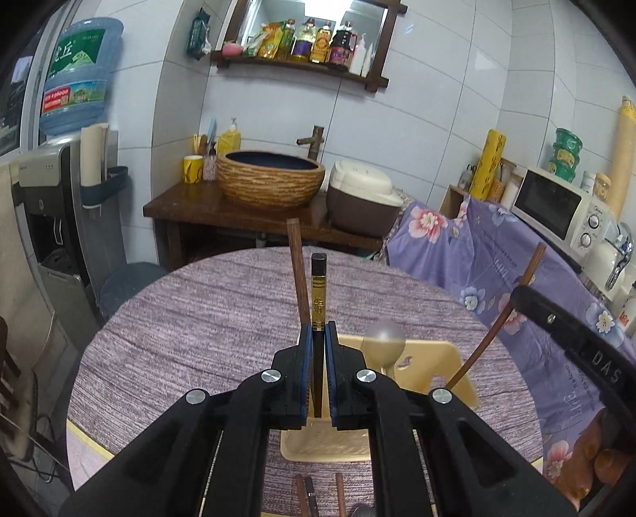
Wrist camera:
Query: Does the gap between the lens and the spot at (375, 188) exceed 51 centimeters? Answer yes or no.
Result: yes
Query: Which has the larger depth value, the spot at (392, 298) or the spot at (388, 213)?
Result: Comparing the spot at (392, 298) with the spot at (388, 213), the object at greater depth is the spot at (388, 213).
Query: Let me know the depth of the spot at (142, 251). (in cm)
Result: The distance between the camera and the spot at (142, 251) comes out to 77.5 centimeters.
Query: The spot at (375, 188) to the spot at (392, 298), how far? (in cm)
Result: The estimated distance from the spot at (392, 298) to the spot at (375, 188) is 32.1 centimeters.
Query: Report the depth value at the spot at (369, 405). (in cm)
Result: Judging by eye, the spot at (369, 405) is 7.3 centimeters from the camera.
